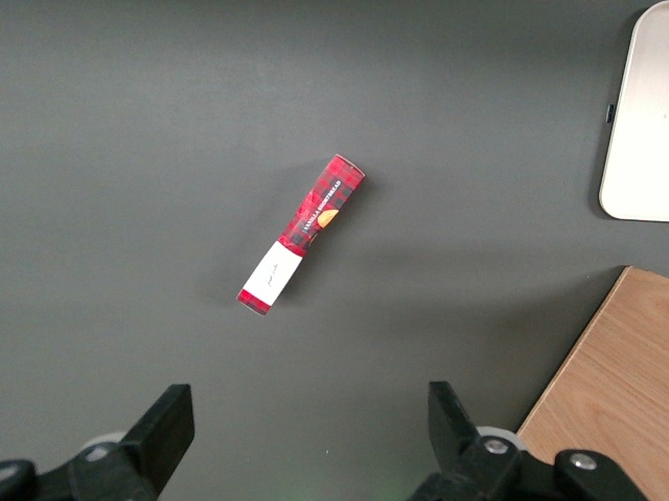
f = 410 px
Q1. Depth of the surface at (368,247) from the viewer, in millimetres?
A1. roughly 560 millimetres

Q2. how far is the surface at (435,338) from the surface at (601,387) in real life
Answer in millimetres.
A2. roughly 218 millimetres

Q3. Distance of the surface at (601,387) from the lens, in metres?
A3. roughly 0.524 metres

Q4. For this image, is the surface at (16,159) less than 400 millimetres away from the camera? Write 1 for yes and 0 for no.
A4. 0

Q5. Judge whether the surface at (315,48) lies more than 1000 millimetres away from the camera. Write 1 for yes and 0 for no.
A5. 0

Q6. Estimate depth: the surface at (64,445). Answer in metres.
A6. roughly 0.649 metres

